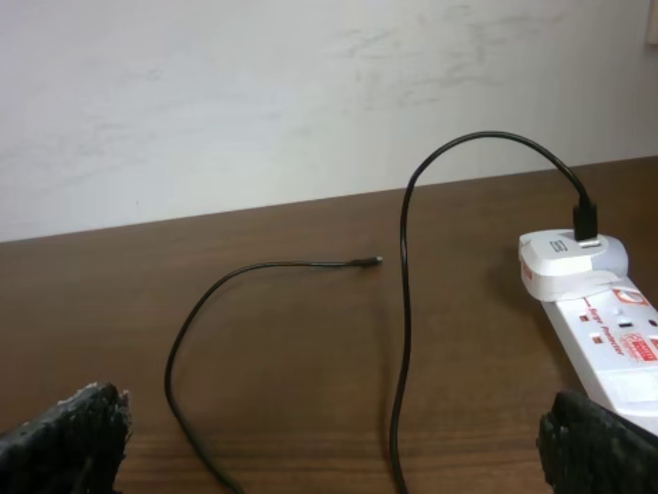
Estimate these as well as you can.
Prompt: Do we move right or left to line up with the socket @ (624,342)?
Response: right

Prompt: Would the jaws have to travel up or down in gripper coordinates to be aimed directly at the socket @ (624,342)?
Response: down

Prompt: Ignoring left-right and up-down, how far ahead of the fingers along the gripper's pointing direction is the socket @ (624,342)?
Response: 0.163 metres

